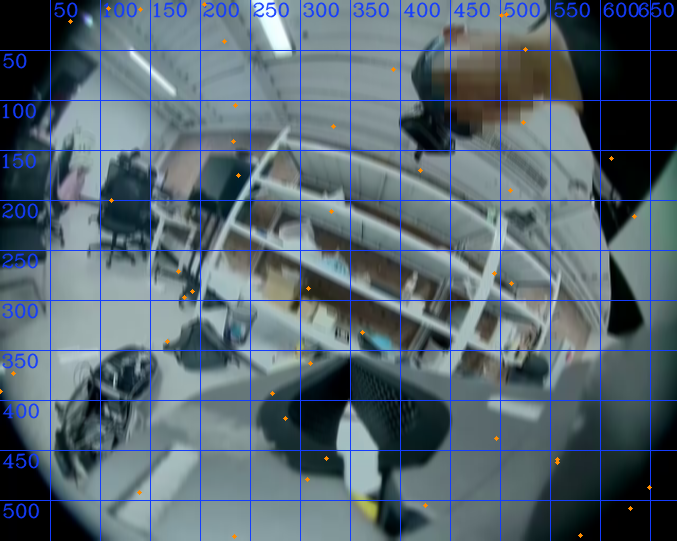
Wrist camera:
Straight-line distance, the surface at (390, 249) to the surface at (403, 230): 0.3 m.
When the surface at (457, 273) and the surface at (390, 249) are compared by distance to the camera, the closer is the surface at (457, 273).
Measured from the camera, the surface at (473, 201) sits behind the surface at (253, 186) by 0.2 m.
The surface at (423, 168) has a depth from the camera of 1.4 m.
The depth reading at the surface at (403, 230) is 1.5 m.
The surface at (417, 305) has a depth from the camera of 1.0 m.
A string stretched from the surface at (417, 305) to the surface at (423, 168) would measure 1.5 m.
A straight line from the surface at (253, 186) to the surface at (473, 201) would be 2.3 m long.
